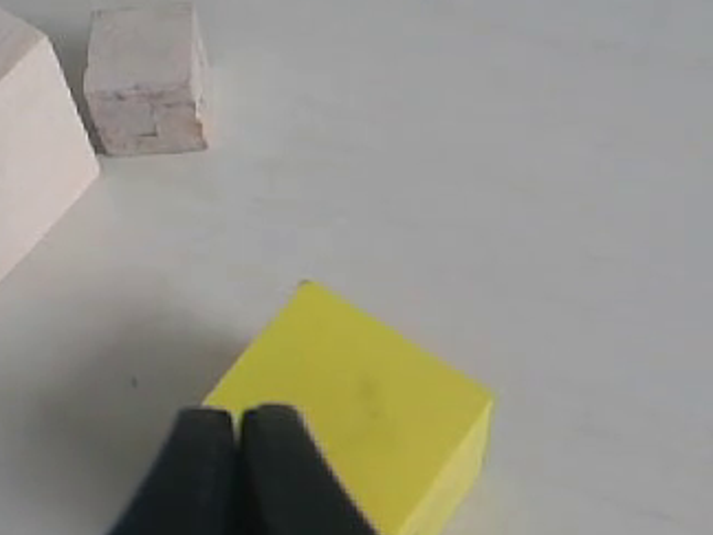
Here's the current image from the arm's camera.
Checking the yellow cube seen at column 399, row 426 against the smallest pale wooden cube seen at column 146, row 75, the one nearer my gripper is the yellow cube.
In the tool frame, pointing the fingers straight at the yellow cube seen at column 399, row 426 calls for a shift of 4.5 cm right and 7.9 cm down.
